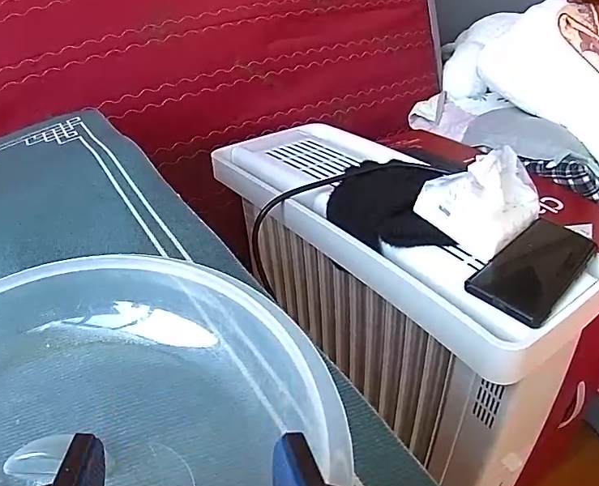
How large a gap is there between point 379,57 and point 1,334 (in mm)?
914

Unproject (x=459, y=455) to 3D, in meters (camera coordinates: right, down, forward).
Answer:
(0.184, 0.219, 0.490)

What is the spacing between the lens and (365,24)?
0.918 meters

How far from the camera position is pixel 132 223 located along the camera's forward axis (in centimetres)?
33.9

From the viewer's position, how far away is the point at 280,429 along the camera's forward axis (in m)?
0.191

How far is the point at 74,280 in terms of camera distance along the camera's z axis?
0.225 meters

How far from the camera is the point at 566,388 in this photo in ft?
2.072

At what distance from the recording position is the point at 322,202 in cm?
57.0

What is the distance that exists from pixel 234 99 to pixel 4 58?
37.3cm

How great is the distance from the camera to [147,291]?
0.224 metres

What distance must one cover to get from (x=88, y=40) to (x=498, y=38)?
2.645 feet

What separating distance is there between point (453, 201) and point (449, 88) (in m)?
0.722

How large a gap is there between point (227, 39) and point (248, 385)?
0.698 m

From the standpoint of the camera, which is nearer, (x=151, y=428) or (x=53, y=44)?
(x=151, y=428)

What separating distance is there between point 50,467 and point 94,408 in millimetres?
35

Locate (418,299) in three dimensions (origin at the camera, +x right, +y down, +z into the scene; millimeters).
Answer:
(107, 47, 434)

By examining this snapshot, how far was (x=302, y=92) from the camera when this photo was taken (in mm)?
881

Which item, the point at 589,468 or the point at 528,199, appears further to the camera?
the point at 589,468

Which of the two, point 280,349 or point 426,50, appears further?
point 426,50

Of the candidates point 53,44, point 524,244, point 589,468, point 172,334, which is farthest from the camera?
point 589,468

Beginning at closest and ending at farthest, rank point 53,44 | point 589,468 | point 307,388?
point 307,388 < point 53,44 < point 589,468

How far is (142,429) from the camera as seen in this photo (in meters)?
0.188

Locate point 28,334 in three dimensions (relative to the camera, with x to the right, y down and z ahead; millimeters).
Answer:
(-135, 44, 221)
